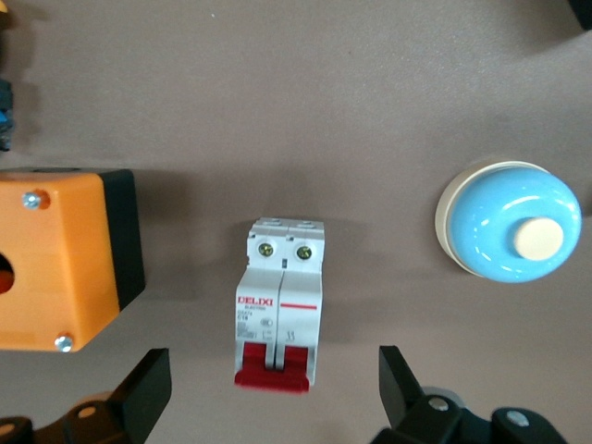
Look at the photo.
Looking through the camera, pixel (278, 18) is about eighteen centimetres away.
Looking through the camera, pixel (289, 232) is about seventeen centimetres away.
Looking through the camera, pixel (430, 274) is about twenty-one centimetres away.
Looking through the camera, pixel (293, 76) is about eighteen centimetres away.
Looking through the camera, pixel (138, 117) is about twenty centimetres away.
